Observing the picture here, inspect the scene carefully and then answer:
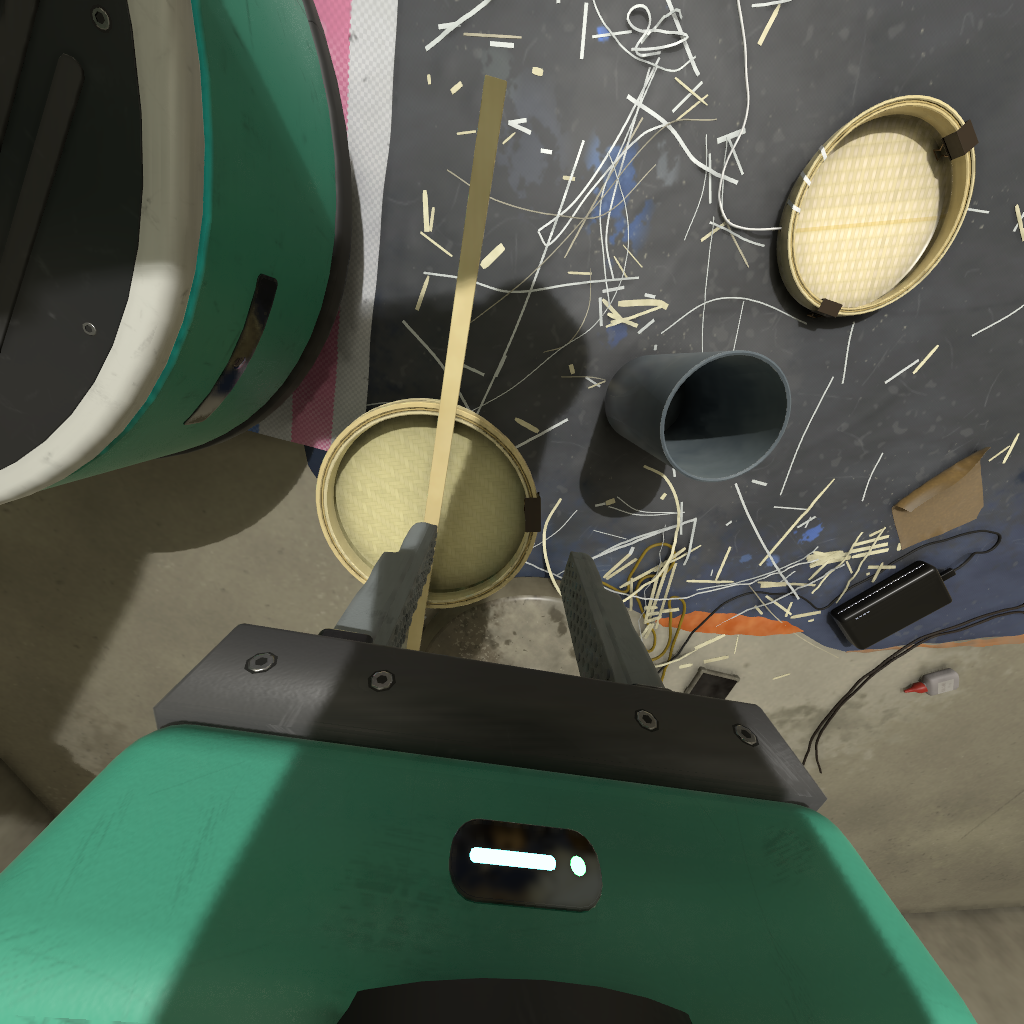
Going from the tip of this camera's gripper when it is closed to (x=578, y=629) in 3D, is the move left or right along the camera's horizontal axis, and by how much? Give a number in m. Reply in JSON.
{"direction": "right", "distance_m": 0.029}

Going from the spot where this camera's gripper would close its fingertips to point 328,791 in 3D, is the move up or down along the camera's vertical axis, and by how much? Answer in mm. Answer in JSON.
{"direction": "down", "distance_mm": 16}

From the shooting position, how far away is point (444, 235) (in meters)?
0.411

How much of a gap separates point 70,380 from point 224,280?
0.345ft

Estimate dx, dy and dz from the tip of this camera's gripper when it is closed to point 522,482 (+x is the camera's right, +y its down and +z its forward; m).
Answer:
(0.014, -0.045, 0.139)

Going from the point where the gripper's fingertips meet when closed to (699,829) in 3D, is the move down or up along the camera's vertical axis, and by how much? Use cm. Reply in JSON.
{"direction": "down", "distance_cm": 2.6}

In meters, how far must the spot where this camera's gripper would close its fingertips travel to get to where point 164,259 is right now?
0.239

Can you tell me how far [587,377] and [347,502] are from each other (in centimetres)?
32.9

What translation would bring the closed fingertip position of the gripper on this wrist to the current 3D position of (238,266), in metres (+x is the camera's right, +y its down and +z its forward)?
(-0.174, -0.181, 0.074)

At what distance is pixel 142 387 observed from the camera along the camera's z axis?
8.78 inches

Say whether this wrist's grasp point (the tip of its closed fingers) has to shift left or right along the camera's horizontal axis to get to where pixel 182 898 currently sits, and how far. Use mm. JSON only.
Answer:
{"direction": "left", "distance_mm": 28}

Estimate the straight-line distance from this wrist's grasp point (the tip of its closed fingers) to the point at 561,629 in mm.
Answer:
443

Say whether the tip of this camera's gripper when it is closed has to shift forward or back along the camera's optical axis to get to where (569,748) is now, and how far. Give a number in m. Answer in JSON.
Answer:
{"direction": "back", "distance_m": 0.102}

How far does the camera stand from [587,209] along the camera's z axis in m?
0.404

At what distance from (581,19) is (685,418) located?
40.3 centimetres

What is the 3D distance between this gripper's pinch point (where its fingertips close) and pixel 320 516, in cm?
22.2

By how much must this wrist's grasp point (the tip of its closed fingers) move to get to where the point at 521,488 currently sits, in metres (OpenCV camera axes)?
(0.014, -0.042, 0.166)

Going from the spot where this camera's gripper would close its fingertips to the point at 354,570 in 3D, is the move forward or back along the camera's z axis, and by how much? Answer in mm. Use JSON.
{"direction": "forward", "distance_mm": 174}

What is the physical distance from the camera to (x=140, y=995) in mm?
32

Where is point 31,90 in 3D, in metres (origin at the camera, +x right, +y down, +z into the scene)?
(-0.220, -0.193, 0.166)
